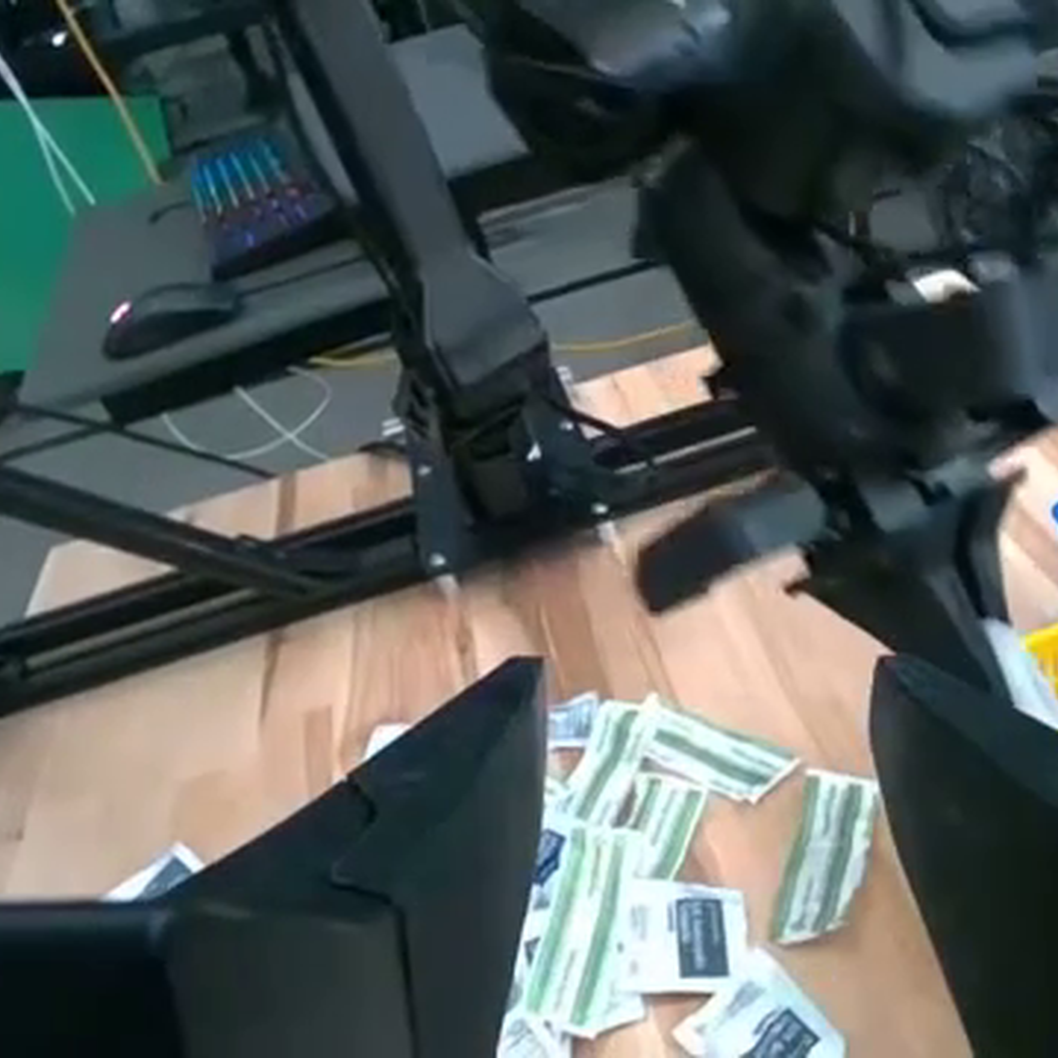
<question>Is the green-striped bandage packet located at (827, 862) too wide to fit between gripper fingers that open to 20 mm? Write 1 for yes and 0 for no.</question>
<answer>1</answer>
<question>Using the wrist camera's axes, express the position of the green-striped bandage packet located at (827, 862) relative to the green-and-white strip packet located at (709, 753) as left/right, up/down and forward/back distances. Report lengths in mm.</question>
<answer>right: 46, down: 33 and back: 58</answer>
